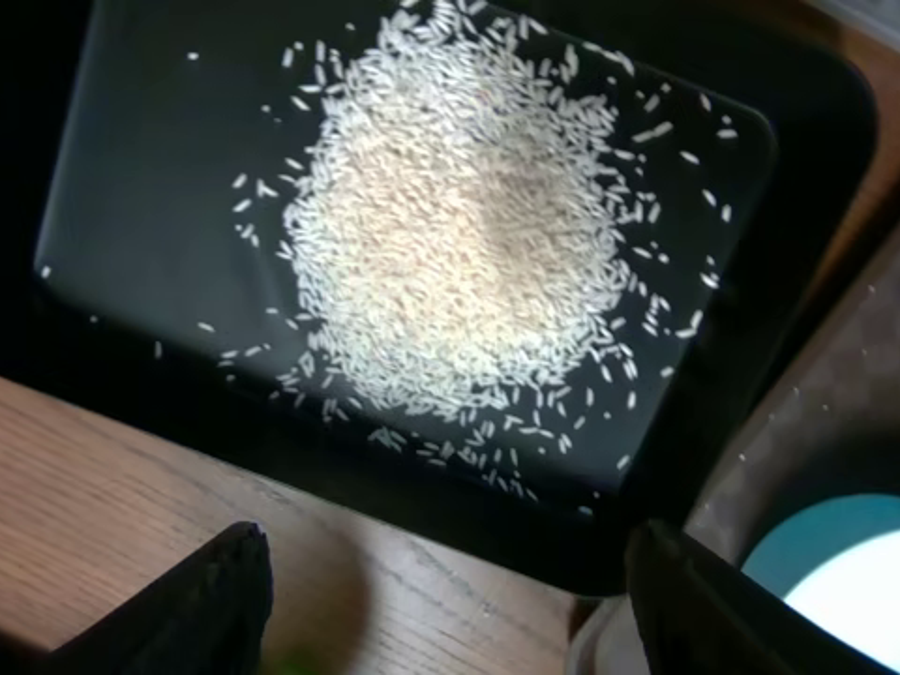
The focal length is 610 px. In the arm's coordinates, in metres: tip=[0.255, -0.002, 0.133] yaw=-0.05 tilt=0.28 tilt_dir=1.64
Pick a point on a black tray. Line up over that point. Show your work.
Black tray: pixel (8, 319)
Spot straight below the gripper: (454, 362)
Offset right in the image: about -0.169 m
Offset up in the image: about 0.016 m
Image right, in the arm's axes = (cos(yaw), sin(yaw)) = (cos(-0.05), sin(-0.05)) = (0.999, -0.050)
Image up, in the arm's axes = (-sin(yaw), cos(yaw)) = (0.050, 0.999)
Move = offset right * image right + offset up * image up = -0.169 * (0.999, -0.050) + 0.016 * (0.050, 0.999) = (-0.168, 0.024) m
New position = tip + move = (0.255, -0.002) + (-0.168, 0.024) = (0.087, 0.022) m
Length of the move = sqrt((-0.168)^2 + 0.024^2) = 0.170 m
Lined up to begin with (within 0.02 m)? 0.170 >= 0.02, so no
